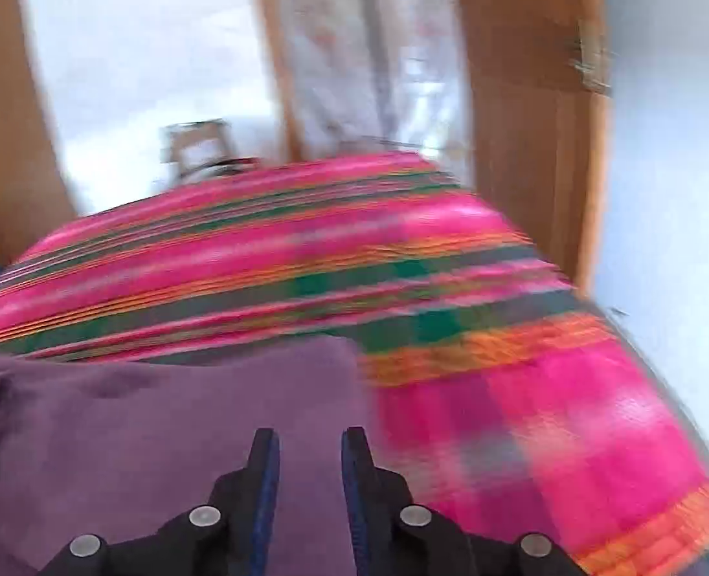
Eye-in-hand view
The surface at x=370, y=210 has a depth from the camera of 443 mm.
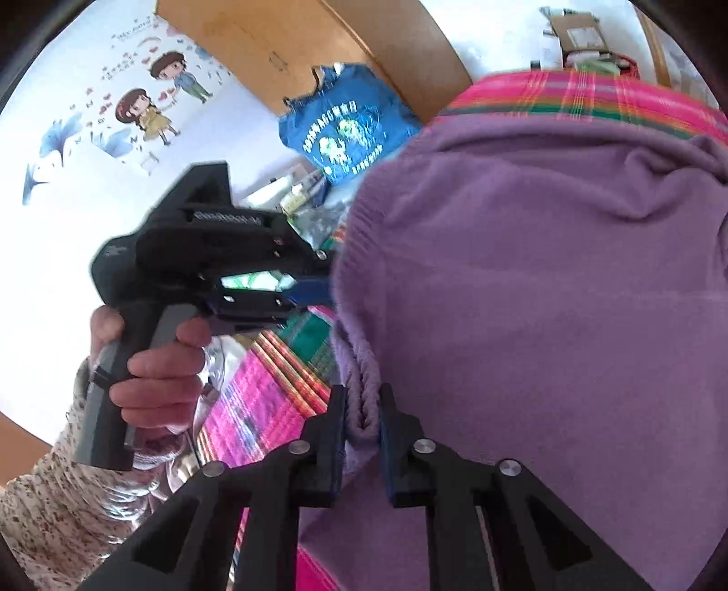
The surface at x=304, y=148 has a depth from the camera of 585 mm.
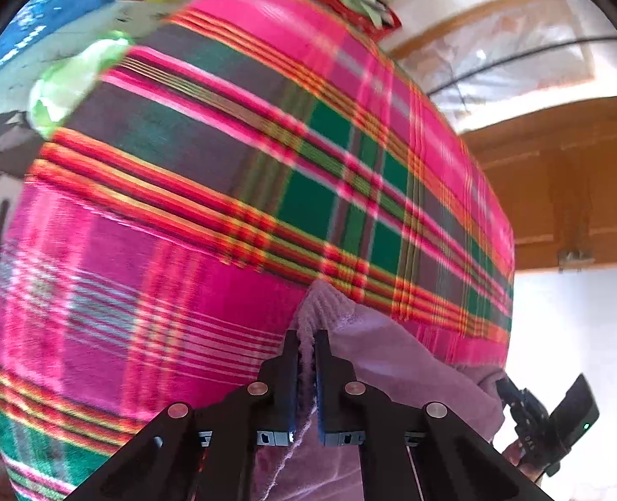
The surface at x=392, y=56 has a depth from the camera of 935 mm.
